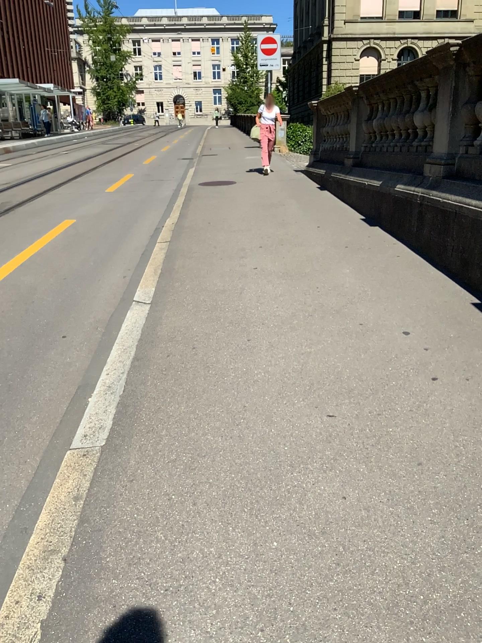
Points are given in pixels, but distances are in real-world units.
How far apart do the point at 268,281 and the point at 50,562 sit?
2807mm

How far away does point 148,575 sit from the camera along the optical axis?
164cm

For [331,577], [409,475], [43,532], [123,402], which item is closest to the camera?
[331,577]

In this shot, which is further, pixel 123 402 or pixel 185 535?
pixel 123 402

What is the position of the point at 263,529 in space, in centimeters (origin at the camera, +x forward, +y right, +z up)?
(178, 7, -70)

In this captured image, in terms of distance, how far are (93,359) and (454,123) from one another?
3.58 metres

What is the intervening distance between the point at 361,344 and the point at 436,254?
1.68 m

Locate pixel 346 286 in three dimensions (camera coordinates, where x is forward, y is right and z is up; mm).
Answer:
(3992, 778, 248)

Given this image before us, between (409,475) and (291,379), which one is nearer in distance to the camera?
(409,475)

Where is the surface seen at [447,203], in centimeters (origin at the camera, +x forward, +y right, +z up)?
(423, 162, 92)

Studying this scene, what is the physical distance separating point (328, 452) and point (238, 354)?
1.02 m

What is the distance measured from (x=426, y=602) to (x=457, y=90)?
170 inches

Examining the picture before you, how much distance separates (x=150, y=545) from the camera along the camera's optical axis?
1.75m

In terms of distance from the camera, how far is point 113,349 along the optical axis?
333cm

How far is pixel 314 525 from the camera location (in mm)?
1793

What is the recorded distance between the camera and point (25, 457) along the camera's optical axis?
2410 millimetres

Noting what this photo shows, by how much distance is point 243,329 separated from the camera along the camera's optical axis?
337 cm

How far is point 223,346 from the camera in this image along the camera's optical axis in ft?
10.3

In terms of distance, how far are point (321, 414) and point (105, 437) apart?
967mm

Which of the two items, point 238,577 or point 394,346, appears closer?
point 238,577

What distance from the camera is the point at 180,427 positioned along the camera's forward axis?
7.87 feet

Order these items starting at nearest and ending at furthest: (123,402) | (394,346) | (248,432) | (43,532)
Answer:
(43,532)
(248,432)
(123,402)
(394,346)

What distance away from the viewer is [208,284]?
421 centimetres
